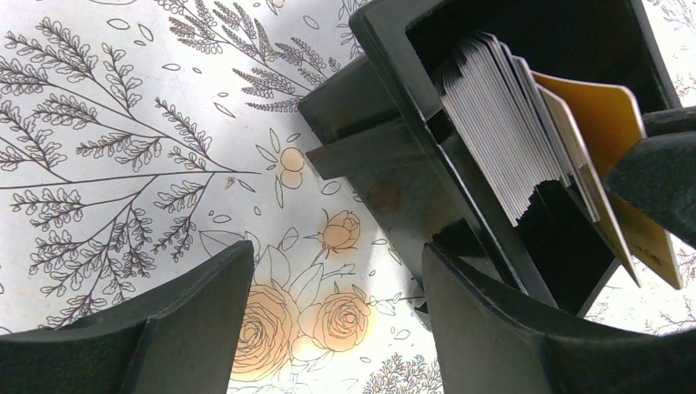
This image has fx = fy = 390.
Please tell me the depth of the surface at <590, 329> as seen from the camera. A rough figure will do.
about 0.07 metres
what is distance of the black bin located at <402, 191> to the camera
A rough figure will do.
about 0.14 metres
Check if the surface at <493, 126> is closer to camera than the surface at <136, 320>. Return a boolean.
false
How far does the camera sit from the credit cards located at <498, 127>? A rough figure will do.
about 0.12 metres
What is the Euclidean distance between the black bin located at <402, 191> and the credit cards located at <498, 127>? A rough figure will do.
about 0.04 metres
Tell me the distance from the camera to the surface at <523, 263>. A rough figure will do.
about 0.12 metres
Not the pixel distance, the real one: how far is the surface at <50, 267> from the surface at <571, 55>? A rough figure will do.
about 0.22 metres
